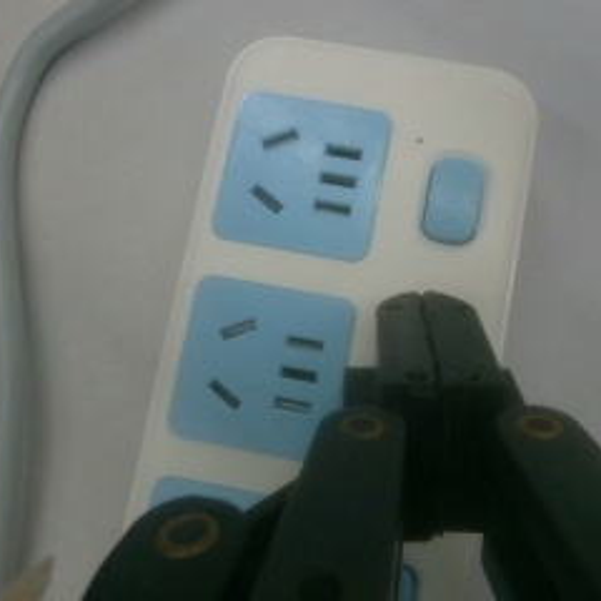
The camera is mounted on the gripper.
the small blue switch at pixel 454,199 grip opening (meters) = 0.012
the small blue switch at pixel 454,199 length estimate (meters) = 0.019
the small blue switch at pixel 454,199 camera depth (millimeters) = 115
